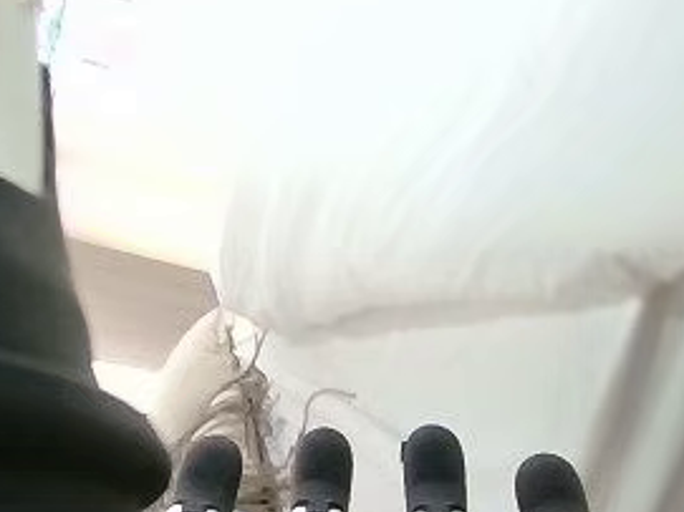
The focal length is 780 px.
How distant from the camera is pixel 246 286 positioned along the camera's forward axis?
115.1 cm

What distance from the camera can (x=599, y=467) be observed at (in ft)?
1.844

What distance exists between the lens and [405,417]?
2.598ft

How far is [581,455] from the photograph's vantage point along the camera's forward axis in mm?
565

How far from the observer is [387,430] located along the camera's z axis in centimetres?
81.8
